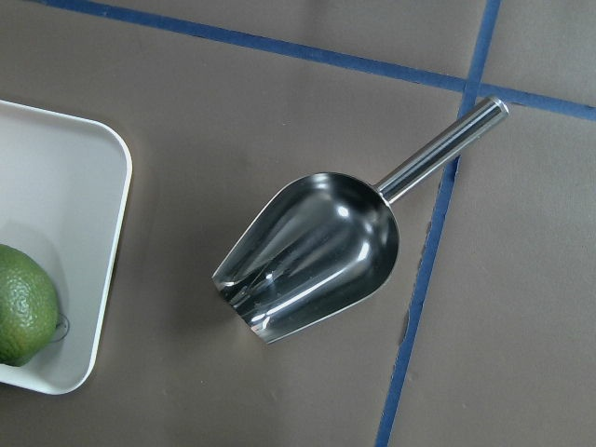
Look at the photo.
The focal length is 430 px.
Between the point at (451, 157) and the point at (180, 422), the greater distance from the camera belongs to the point at (180, 422).
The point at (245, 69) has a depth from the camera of thirty-three centimetres.
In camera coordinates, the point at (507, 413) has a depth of thirty-four centimetres.
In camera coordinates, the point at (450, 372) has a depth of thirty-four centimetres.
